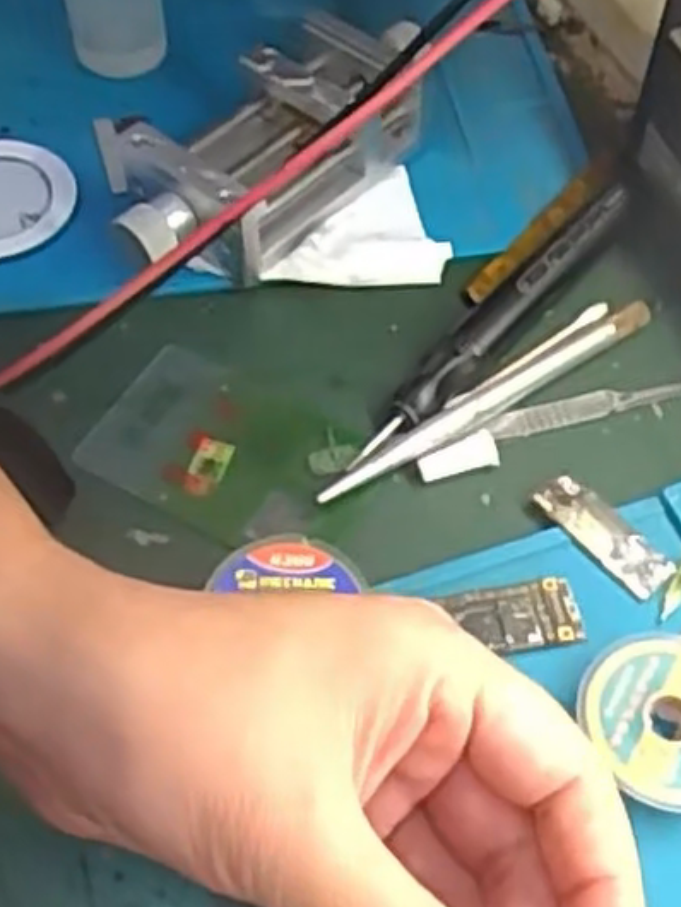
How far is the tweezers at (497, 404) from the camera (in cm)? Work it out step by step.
Edge pixels: (318, 504), (643, 302)
True span across the line of sight ~ 11.8 cm
Apparent span = sqrt((643 - 318)**2 + (504 - 302)**2) = 383 px
Focal length ~ 1130 px
Depth = focal length * true span / apparent span = 1130 * 11.8 / 383 = 34.8 cm
